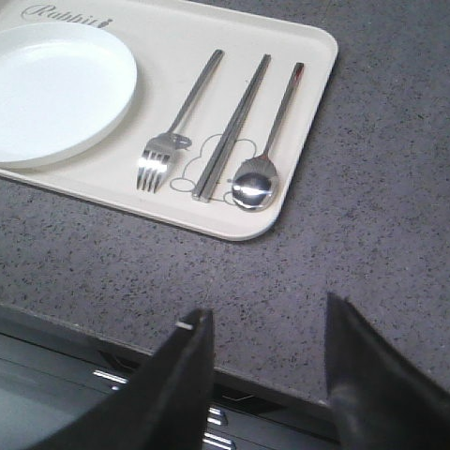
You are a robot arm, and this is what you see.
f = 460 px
Q: The round white plate located at (51, 86): offset from the fingertips, in the hand frame? In mm, please. Tell me briefly.
A: Looks like 206 mm to the left, 29 mm up and 355 mm forward.
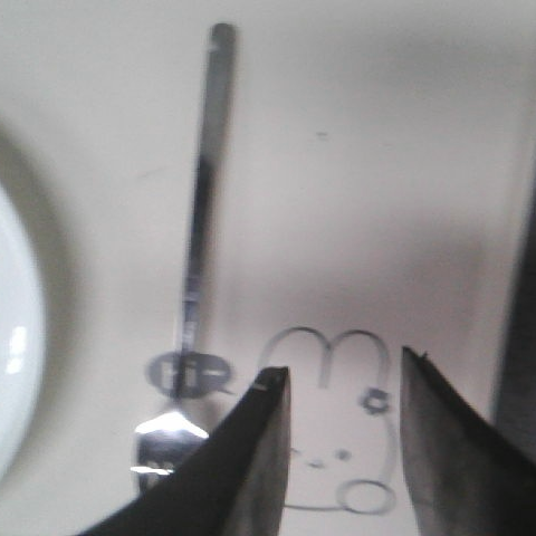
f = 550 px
Q: The spoon located at (168, 438): offset from the fingertips, in the hand frame? In mm, please. Tell me briefly.
A: Looks like 67 mm to the left, 65 mm down and 70 mm forward.
